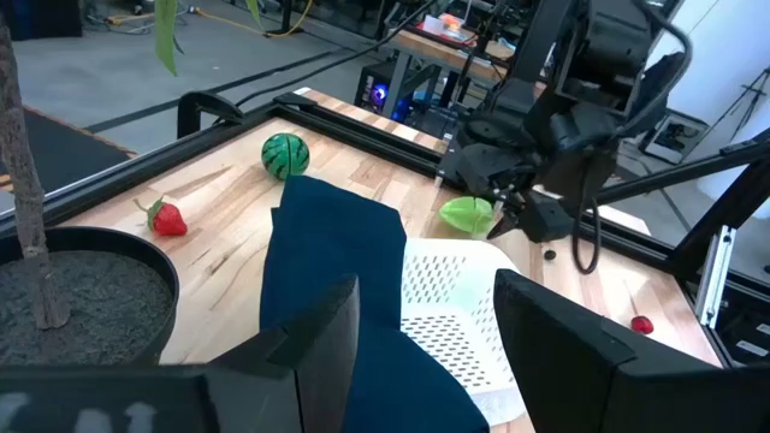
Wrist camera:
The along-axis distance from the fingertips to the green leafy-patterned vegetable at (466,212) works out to 16.4 inches.
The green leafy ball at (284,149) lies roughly 17.3 inches from the fingertips.
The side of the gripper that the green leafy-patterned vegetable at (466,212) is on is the right.
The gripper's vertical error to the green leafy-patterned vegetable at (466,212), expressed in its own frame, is 4.7 inches down.
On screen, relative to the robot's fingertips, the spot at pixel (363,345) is lower.
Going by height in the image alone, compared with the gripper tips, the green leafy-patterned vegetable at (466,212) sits higher.
